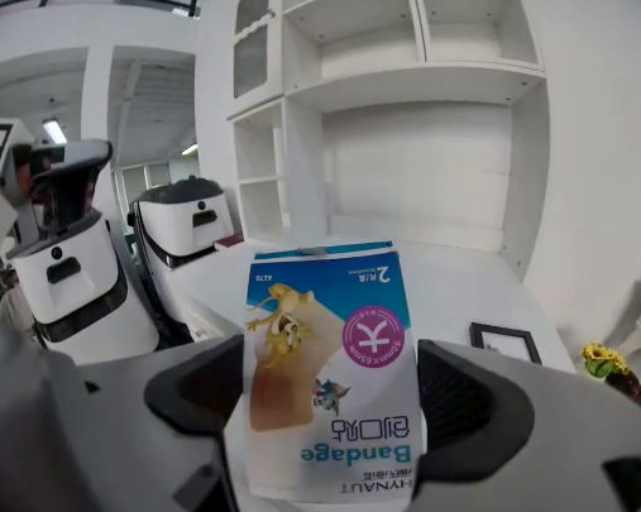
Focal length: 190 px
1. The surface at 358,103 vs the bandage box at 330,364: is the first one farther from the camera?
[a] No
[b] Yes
b
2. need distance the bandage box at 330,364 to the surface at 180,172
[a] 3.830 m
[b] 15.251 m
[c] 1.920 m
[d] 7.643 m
d
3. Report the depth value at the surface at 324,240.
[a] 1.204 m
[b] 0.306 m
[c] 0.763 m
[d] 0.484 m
c
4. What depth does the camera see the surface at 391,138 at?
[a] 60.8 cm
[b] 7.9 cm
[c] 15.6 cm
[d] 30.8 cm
a
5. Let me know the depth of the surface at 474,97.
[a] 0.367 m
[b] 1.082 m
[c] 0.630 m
a
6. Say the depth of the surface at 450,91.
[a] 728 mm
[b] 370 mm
b
